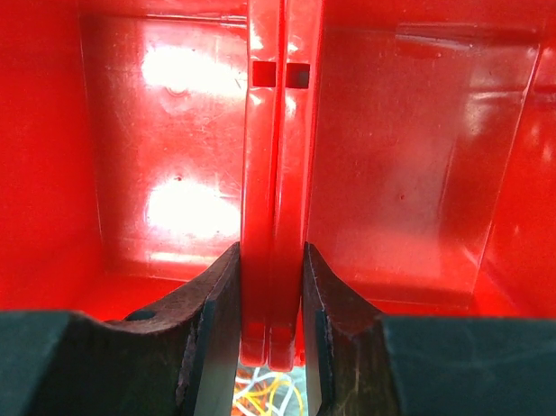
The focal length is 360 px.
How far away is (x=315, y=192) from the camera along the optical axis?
198 millimetres

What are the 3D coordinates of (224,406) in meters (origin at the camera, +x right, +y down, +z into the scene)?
(-0.014, 0.053, 0.094)

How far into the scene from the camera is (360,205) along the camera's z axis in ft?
0.658

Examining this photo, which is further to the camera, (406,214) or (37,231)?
(406,214)

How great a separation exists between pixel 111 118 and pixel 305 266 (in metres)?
0.146

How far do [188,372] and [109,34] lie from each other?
181 mm

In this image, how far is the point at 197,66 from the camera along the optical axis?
18.2 cm

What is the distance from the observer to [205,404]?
0.075 metres

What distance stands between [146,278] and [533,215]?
219 millimetres

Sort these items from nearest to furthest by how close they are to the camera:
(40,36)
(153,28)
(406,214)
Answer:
(40,36) → (153,28) → (406,214)

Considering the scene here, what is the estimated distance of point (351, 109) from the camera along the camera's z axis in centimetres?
18.3

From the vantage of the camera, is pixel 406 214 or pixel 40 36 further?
pixel 406 214

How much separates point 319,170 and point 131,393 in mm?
160

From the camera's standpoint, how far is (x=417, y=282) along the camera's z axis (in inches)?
8.36

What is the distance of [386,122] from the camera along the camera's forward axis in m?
0.185

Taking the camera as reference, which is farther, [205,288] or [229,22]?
[229,22]

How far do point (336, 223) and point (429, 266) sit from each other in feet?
0.205

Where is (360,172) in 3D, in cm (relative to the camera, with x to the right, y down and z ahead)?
(4.6, -2.0, 19.5)

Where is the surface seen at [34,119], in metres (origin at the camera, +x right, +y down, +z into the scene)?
(-0.110, -0.040, 0.161)

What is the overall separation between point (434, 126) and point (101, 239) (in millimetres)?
206

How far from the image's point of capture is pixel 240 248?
13.4 centimetres

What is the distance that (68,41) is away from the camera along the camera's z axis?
17.5 centimetres

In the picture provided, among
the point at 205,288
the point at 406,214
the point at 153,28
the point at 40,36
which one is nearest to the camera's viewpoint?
the point at 205,288
